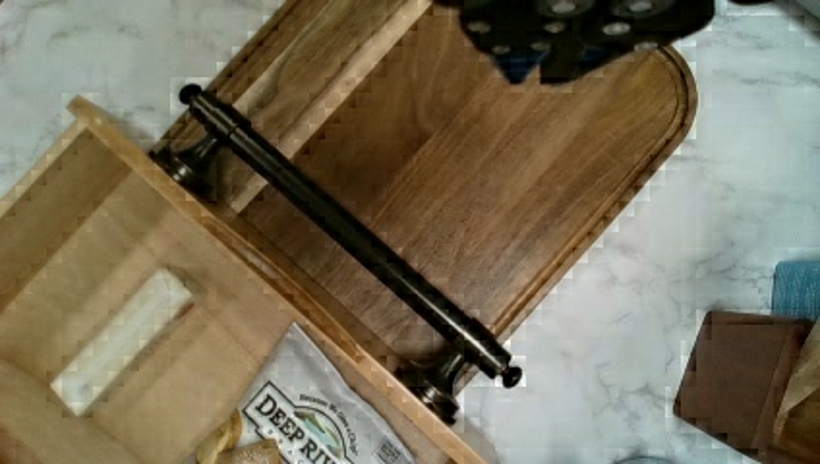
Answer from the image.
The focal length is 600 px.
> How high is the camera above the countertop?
Roughly 0.48 m
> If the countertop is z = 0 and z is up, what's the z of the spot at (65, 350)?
Roughly 0.04 m
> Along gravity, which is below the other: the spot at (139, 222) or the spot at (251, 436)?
The spot at (139, 222)
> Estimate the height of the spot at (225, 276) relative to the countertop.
Roughly 0.03 m
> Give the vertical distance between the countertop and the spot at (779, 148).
Roughly 0.00 m
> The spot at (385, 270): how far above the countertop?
Roughly 0.09 m
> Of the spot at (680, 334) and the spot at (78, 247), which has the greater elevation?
The spot at (78, 247)
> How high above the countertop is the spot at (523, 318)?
Roughly 0.02 m
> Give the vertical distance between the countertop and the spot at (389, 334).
Roughly 0.02 m
